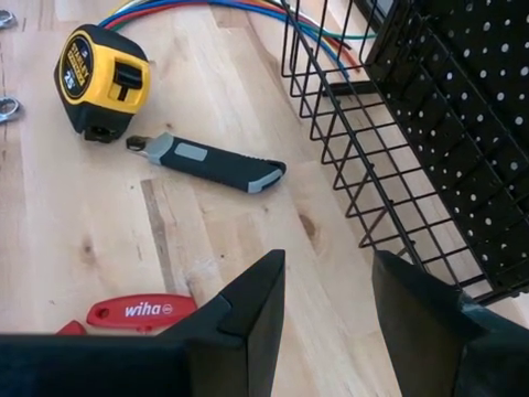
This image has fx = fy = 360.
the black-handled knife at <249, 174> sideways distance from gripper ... Left: 55 millimeters.
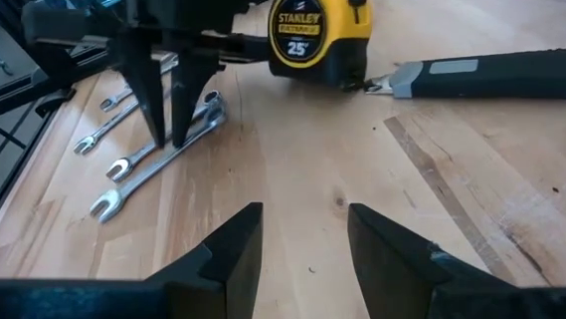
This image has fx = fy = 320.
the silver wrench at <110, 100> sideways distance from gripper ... Left: 219 millimeters.
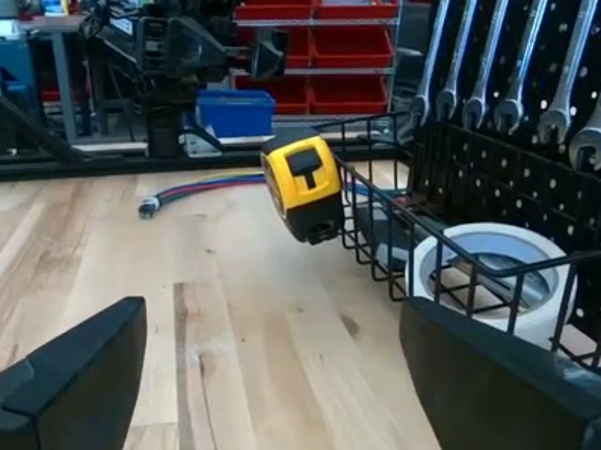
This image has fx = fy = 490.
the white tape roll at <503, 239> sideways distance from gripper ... Right: 183 millimeters.
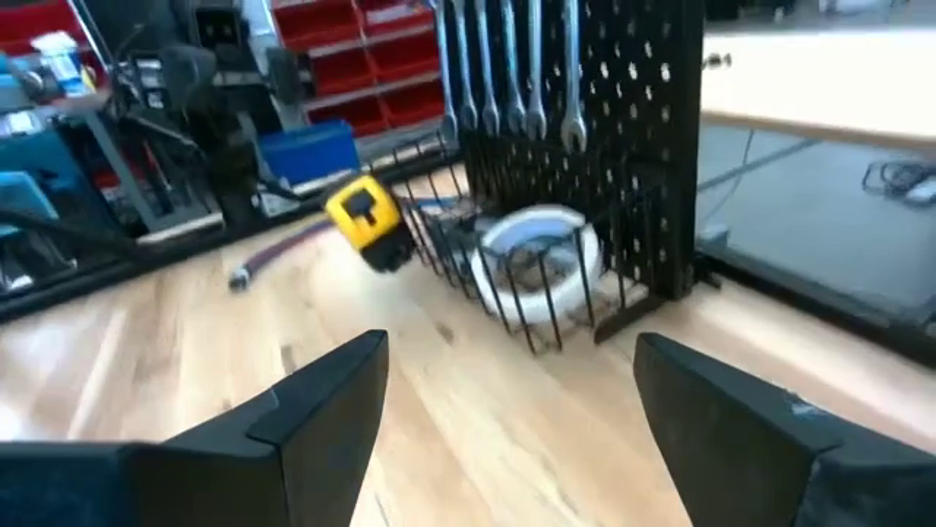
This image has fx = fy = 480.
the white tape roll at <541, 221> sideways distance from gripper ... Right: 49 millimeters.
